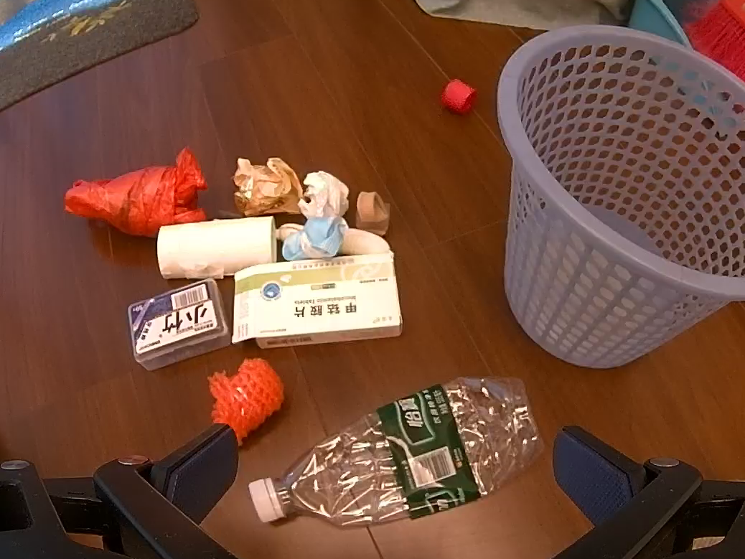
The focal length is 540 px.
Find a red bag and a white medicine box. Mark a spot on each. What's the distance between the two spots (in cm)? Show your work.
Red bag: at (138, 198), depth ≈ 47.6 cm
White medicine box: at (318, 302), depth ≈ 46.3 cm
Gap in the image plane ≈ 20.8 cm
Depth gap = 47.6 - 46.3 = 1.3 cm
Total distance = √(gap in the image plane² + depth gap²) = √(20.8² + 1.3²) = 20.8 cm
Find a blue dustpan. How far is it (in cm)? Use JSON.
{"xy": [669, 1], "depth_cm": 63.6}
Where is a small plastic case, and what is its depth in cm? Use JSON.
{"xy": [178, 325], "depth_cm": 43.9}
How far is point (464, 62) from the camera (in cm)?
66.4
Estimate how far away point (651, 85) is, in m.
0.393
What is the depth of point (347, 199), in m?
0.550
